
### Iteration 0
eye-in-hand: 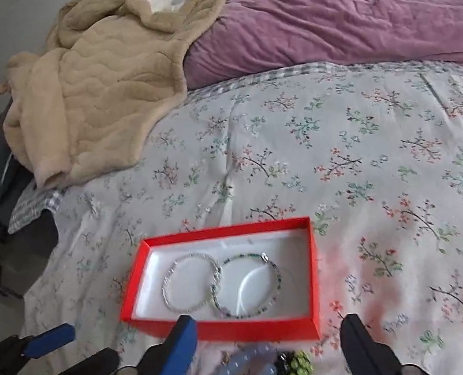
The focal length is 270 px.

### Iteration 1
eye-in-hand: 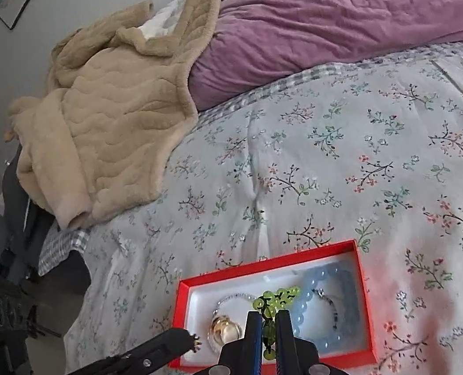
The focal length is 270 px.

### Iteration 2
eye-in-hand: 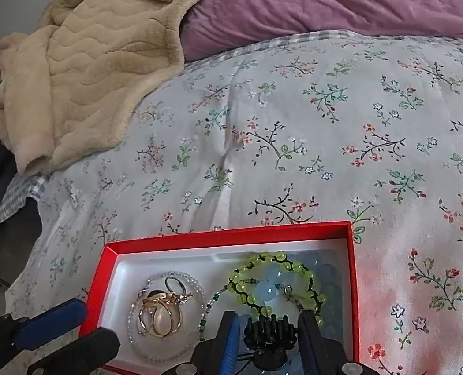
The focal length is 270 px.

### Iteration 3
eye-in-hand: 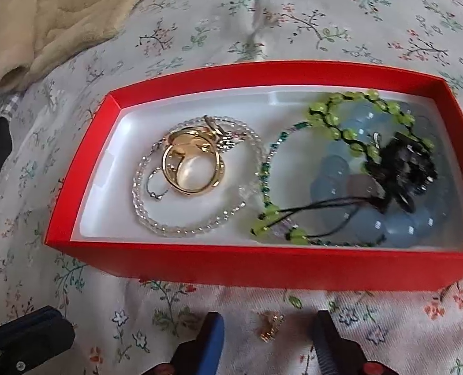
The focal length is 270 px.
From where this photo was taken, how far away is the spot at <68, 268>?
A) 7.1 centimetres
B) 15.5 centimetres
B) 15.5 centimetres
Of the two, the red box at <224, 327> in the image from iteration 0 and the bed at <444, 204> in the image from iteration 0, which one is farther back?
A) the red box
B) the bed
B) the bed
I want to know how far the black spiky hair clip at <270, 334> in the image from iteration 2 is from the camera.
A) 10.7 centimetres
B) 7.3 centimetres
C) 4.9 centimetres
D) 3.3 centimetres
A) 10.7 centimetres
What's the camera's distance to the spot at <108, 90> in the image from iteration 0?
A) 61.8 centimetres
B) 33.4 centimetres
A) 61.8 centimetres
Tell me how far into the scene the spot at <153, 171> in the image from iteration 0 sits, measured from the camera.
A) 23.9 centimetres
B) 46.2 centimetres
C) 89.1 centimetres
B) 46.2 centimetres
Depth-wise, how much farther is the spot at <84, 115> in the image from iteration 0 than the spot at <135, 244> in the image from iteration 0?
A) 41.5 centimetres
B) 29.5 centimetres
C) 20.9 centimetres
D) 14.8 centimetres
B) 29.5 centimetres
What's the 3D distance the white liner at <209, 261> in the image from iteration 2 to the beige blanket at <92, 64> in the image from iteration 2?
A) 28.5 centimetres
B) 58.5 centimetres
B) 58.5 centimetres
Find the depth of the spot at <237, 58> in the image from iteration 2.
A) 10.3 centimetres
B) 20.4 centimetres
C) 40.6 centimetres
C) 40.6 centimetres
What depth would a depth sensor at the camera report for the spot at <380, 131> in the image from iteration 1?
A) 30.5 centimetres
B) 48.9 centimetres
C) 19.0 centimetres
A) 30.5 centimetres
